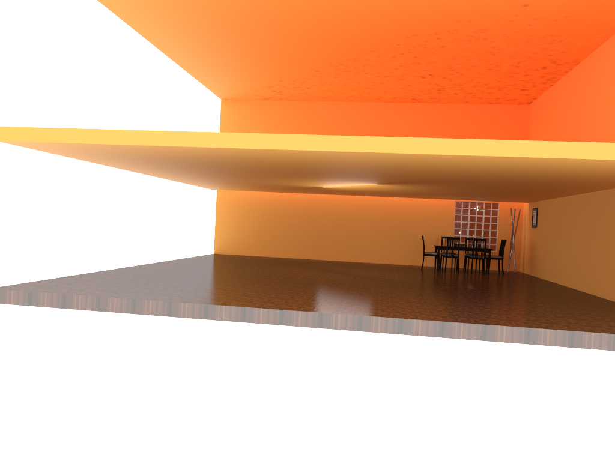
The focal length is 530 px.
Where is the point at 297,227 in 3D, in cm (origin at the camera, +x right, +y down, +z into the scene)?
(-26, -9, 1419)

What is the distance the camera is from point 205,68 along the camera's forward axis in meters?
11.5

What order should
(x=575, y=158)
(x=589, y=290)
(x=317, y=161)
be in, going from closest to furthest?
(x=575, y=158) → (x=317, y=161) → (x=589, y=290)

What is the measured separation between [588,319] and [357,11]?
5.36 meters

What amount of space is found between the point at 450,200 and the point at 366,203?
214 cm

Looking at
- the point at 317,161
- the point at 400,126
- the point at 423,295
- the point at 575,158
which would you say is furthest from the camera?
the point at 400,126

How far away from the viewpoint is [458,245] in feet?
39.5

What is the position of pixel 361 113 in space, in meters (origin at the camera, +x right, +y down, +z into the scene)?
(1.42, -3.07, 13.94)

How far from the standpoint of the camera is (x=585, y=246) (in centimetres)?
923

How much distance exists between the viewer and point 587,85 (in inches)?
375

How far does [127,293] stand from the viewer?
20.9ft

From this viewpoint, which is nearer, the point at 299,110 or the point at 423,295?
the point at 423,295

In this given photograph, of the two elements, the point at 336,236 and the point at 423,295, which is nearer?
the point at 423,295

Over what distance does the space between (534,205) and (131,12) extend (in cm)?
946

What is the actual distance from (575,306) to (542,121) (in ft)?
20.7

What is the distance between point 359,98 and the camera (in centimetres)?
1357

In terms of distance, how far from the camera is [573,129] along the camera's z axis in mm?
10124

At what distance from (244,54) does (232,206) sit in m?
4.91

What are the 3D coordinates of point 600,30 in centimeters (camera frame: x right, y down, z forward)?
(458, -313, 834)

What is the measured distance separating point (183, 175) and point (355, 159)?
182 inches

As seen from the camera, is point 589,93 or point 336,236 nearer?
point 589,93

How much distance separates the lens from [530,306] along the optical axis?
6.98 meters

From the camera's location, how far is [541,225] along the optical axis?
38.8ft
